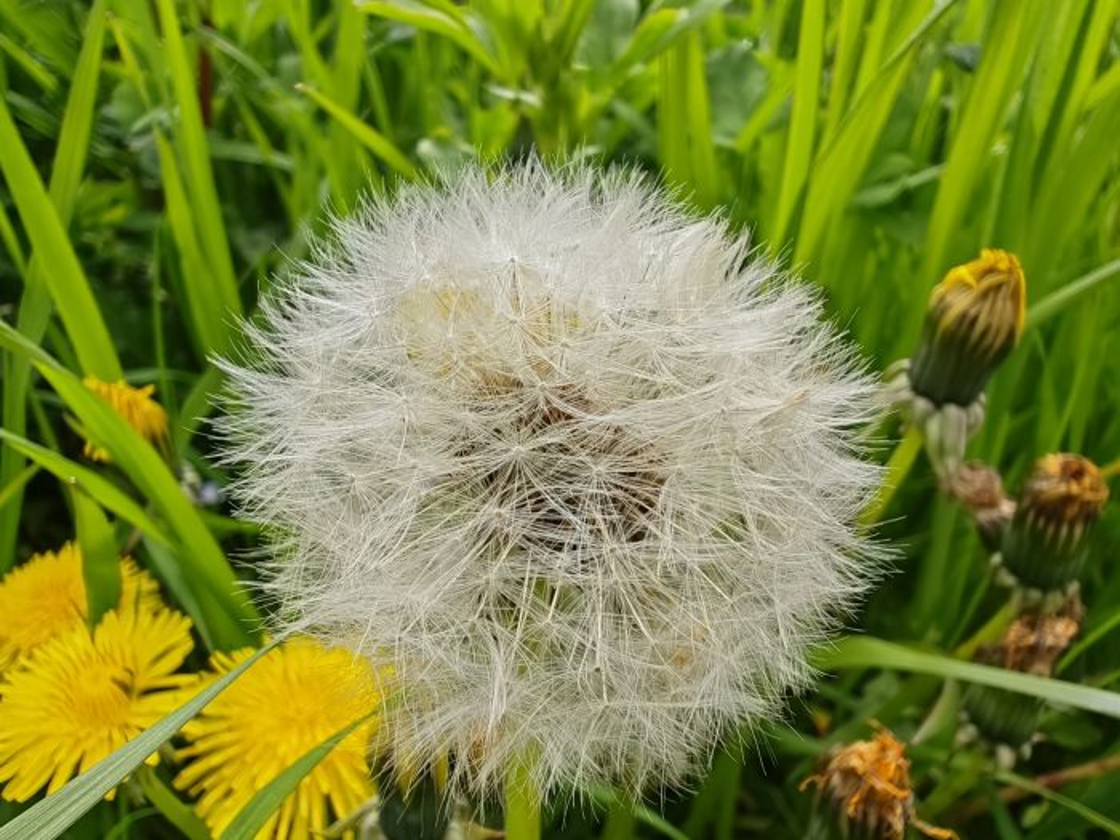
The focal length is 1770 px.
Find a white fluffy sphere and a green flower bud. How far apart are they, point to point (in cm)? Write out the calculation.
White fluffy sphere: at (557, 471), depth ≈ 14.9 cm
Green flower bud: at (968, 328), depth ≈ 16.4 cm
Gap in the image plane ≈ 4.0 cm
Depth gap = 16.4 − 14.9 = 1.5 cm
Straight-line distance = √(gap in the image plane² + depth gap²) = √(4.0² + 1.5²) = 4.3 cm
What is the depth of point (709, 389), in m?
0.15
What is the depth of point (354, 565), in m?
0.15
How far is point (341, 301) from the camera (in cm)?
16.7
